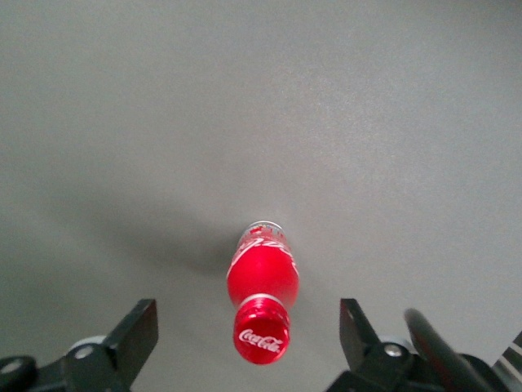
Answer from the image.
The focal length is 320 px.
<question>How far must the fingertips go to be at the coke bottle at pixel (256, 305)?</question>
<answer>2.1 centimeters, roughly.</answer>
